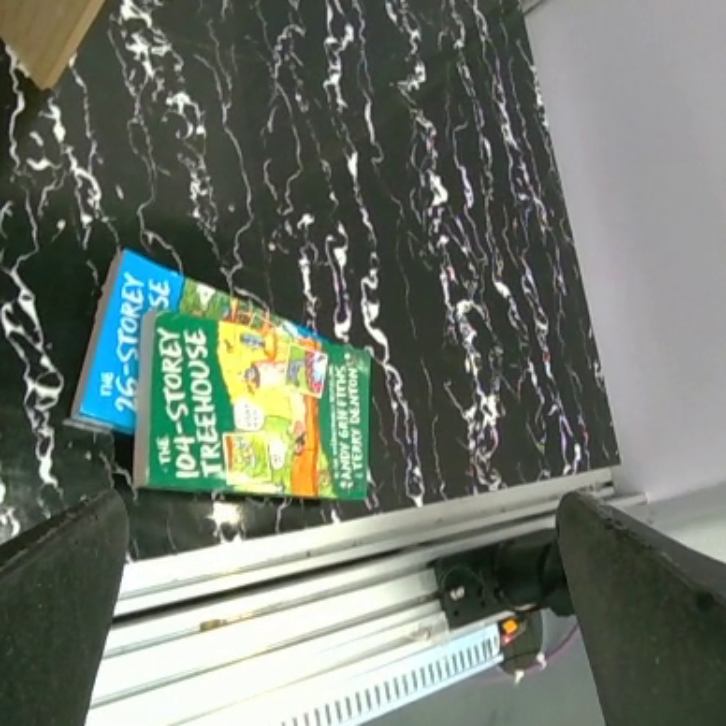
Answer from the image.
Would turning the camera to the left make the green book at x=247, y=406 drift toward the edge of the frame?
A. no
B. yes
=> A
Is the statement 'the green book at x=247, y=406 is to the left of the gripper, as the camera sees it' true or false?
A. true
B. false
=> A
